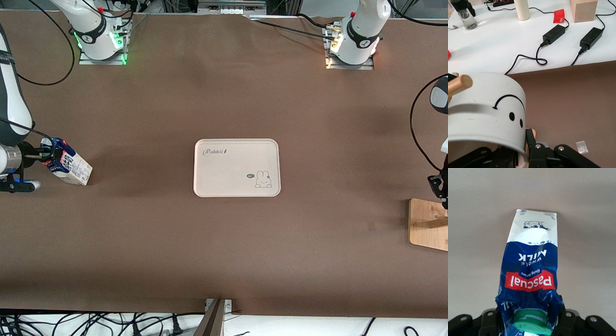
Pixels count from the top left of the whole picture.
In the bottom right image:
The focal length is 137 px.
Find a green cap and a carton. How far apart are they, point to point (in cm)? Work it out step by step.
Green cap: at (532, 319), depth ≈ 11.6 cm
Carton: at (532, 266), depth ≈ 14.8 cm
Gap across the image ≈ 4.2 cm
Depth gap = 14.8 − 11.6 = 3.2 cm
Straight-line distance = √(gap across the image² + depth gap²) = √(4.2² + 3.2²) = 5.3 cm
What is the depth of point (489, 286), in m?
0.393
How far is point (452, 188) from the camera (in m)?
0.255
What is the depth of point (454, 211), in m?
0.279
